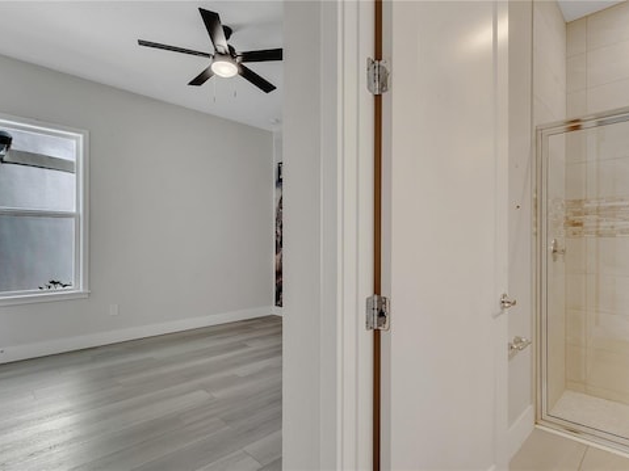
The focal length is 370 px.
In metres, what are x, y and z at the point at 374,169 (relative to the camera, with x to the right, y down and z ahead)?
(0.16, -0.17, 0.97)

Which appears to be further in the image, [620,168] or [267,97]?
[267,97]

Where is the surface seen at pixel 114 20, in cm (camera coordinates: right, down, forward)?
(-150, -163, 288)

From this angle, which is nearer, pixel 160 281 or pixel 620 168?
pixel 620 168

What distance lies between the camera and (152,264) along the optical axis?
4.47 meters

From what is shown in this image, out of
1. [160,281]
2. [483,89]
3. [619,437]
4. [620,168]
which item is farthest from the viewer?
[160,281]

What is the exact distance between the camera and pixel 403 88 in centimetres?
97

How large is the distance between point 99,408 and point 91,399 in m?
0.20

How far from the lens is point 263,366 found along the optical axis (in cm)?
334

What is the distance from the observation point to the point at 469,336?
128 centimetres

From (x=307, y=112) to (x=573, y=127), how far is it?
2079 millimetres

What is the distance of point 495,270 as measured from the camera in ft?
4.76

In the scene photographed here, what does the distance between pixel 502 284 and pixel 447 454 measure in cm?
70

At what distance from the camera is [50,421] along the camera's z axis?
2405mm

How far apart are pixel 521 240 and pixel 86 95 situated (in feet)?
14.0

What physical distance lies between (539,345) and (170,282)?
3.96 m

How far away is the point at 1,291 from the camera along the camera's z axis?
354cm

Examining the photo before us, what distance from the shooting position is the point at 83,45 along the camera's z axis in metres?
3.27

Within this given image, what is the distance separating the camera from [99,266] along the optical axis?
4066 mm

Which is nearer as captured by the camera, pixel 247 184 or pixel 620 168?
pixel 620 168

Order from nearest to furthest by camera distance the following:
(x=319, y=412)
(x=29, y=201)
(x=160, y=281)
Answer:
(x=319, y=412), (x=29, y=201), (x=160, y=281)

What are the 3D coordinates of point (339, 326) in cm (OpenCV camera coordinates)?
(6, 22, 90)

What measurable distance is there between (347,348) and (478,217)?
753 mm
